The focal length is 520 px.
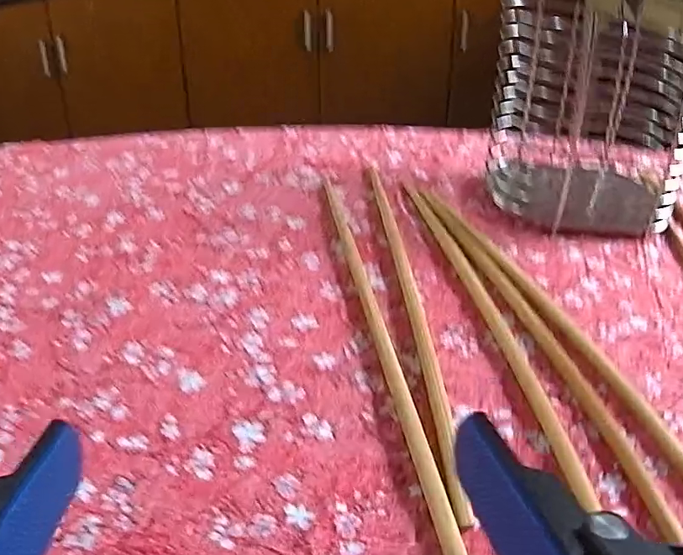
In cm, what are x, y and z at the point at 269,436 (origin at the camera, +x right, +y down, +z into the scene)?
(-2.6, 6.0, 18.7)

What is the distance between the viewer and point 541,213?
1.031 ft

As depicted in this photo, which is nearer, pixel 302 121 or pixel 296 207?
pixel 296 207

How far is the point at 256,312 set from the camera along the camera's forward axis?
0.797 feet

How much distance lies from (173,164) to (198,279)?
15.1 centimetres

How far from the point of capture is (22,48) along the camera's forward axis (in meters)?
1.212

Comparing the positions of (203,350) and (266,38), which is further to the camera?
(266,38)

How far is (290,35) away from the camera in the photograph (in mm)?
1318

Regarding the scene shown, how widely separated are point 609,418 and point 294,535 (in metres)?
0.135

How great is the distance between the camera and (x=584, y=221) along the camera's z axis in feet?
1.024

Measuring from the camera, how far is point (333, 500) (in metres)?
0.167

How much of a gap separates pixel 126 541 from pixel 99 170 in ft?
0.991

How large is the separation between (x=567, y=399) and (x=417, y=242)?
0.130 metres

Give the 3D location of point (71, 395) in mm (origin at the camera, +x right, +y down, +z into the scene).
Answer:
(-113, 51, 194)

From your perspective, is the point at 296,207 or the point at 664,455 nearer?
the point at 664,455

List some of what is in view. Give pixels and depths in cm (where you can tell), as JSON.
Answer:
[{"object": "wire utensil holder", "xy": [591, 115]}, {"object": "red flowered tablecloth", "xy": [102, 324], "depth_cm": 23.0}]

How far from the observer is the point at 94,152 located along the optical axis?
39.4 centimetres

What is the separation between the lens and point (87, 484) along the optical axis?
0.160 metres
